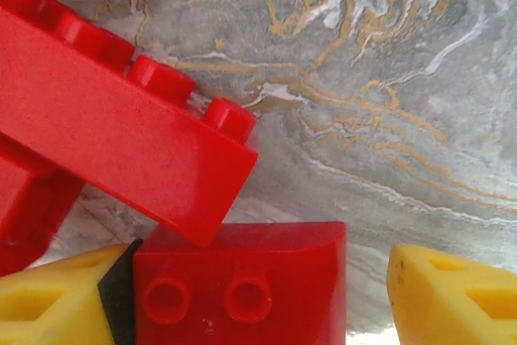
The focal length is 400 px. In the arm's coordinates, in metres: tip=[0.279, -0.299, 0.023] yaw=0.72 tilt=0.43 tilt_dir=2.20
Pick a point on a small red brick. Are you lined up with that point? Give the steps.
Small red brick: pixel (239, 283)
Going straight down, the gripper lands at: (264, 266)
Error right in the image ≈ -0.005 m
Error up in the image ≈ 0.005 m (as if seen from straight overhead; perspective puts the point's pixel below the landing spot)
Image right, in the arm's axes = (cos(yaw), sin(yaw)) = (cos(0.72), sin(0.72)) = (0.752, 0.659)
Image up, in the arm's axes = (-sin(yaw), cos(yaw)) = (-0.659, 0.752)
Move = error right · image right + error up · image up = -0.005 · (0.752, 0.659) + 0.005 · (-0.659, 0.752) = (-0.007, 0.000) m
Target = tip + move = (0.279, -0.299) + (-0.007, 0.000) = (0.272, -0.299) m
Length of the move = √((-0.007)² + 0.000²) = 0.007 m
Lined up (within 0.02 m)? 0.007 < 0.02, so yes
